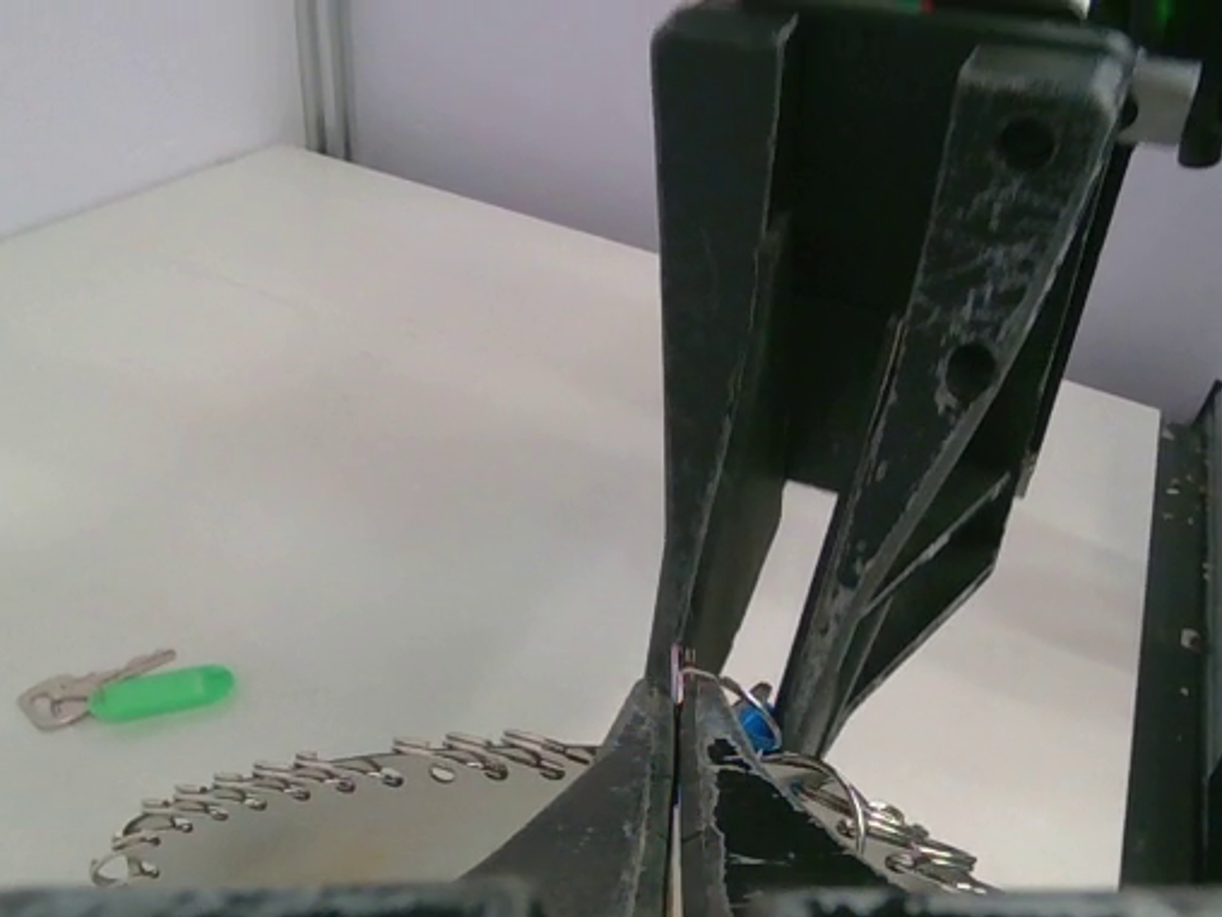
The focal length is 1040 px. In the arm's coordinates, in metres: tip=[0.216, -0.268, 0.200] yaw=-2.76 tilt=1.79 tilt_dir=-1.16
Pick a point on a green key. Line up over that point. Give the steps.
Green key: at (140, 699)
Spot straight below the gripper: below the picture
Error right in the picture ≈ -0.174 m
Error up in the picture ≈ 0.162 m
Picture right, in the arm's axes = (cos(yaw), sin(yaw)) = (cos(-2.76), sin(-2.76)) = (-0.928, -0.372)
Picture up, in the arm's axes = (-sin(yaw), cos(yaw)) = (0.372, -0.928)
Move = error right × picture right + error up × picture up = -0.174 × (-0.928, -0.372) + 0.162 × (0.372, -0.928) = (0.222, -0.086) m
Goal = tip + move = (0.216, -0.268) + (0.222, -0.086) = (0.438, -0.354) m
Distance to move = √(0.222² + (-0.086)²) = 0.238 m
Lined up before moving (within 0.02 m)? 0.238 ≥ 0.02, so no
